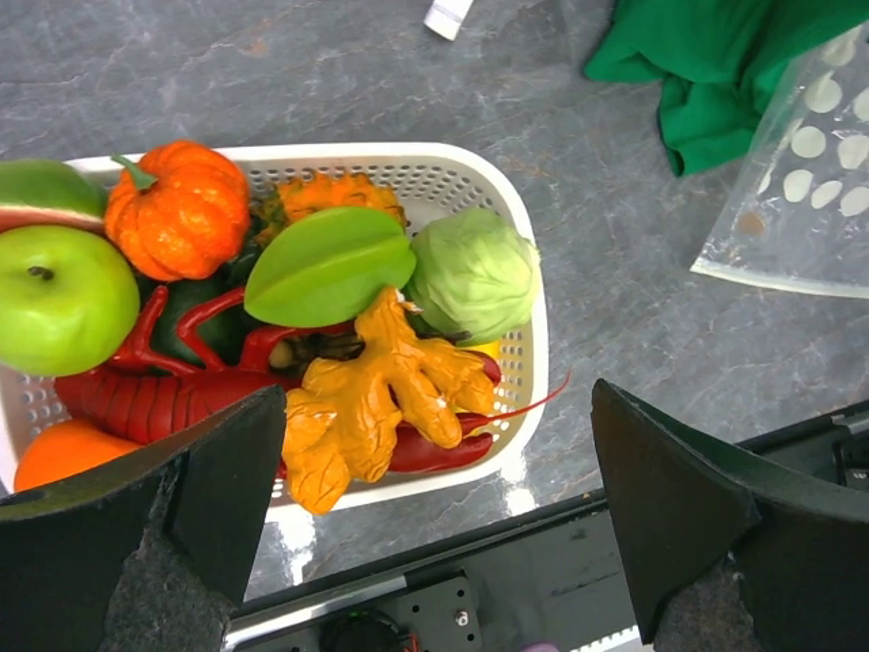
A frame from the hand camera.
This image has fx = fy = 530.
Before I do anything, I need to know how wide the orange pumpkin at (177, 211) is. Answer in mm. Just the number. 75
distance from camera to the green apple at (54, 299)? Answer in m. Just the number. 0.261
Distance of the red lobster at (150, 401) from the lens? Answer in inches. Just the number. 12.2
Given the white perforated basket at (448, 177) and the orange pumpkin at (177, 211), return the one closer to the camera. orange pumpkin
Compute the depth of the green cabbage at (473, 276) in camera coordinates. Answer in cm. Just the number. 31.5
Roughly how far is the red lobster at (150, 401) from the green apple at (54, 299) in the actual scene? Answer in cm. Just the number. 7.7
